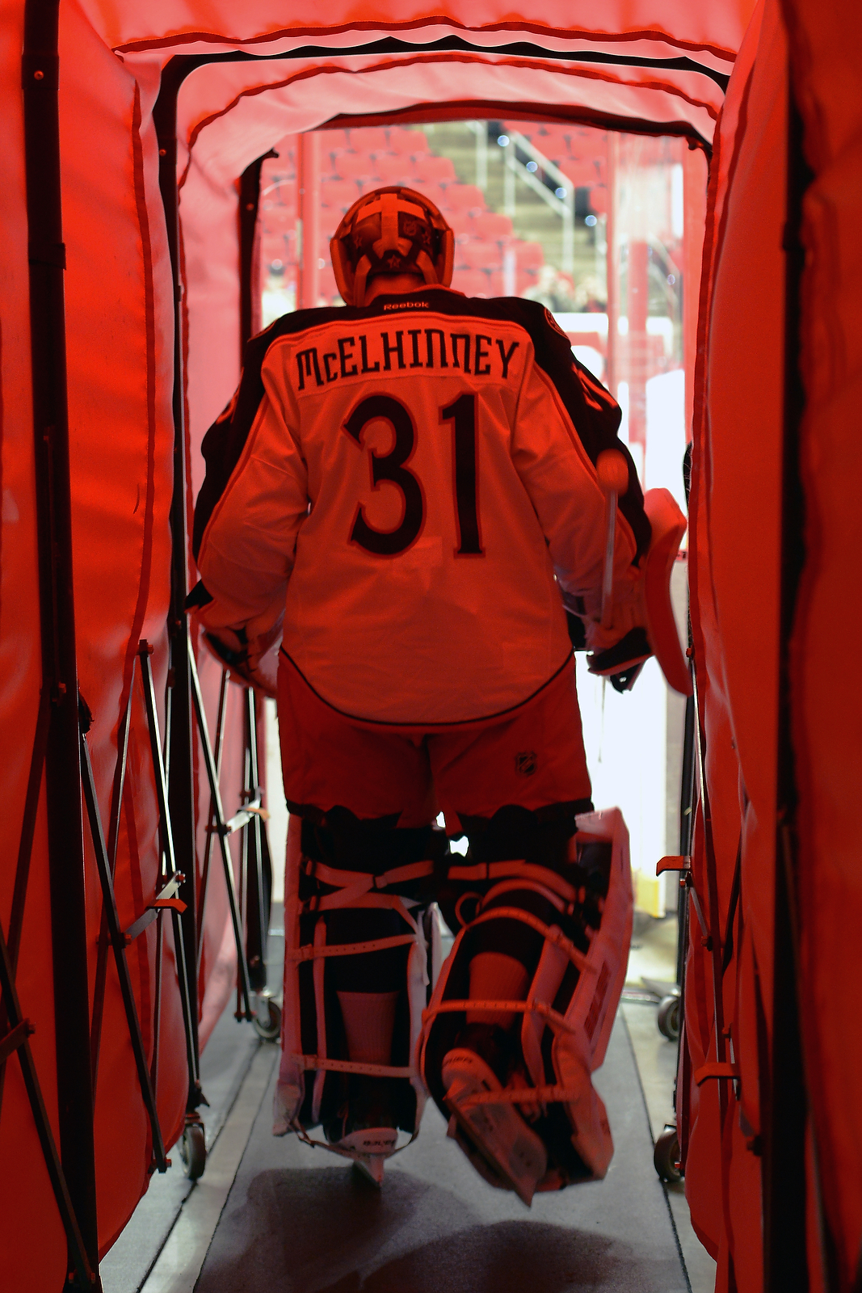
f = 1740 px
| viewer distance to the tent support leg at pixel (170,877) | 137.4 in |
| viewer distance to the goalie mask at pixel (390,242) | 136.0 in |
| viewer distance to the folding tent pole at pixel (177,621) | 143.1 in |
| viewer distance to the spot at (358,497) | 131.5 in |
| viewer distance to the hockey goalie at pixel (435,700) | 130.3 in |
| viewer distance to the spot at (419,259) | 137.1 in |
